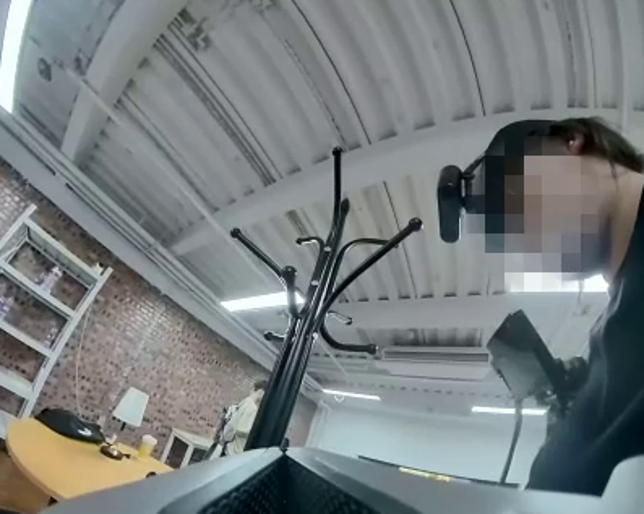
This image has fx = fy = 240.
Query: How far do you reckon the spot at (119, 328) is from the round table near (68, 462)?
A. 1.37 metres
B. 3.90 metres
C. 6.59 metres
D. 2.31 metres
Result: D
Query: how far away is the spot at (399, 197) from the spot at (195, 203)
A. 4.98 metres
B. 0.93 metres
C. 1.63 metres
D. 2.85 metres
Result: C
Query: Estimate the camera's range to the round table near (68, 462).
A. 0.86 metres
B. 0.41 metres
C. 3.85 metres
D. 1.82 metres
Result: B
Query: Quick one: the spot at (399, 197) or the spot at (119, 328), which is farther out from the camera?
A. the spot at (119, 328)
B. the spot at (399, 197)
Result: A
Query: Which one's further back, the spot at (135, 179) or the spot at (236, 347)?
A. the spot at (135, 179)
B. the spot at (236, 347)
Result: B
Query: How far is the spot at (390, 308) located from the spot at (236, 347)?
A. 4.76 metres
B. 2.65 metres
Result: B
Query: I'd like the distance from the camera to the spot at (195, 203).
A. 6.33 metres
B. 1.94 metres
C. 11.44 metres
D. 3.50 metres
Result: B
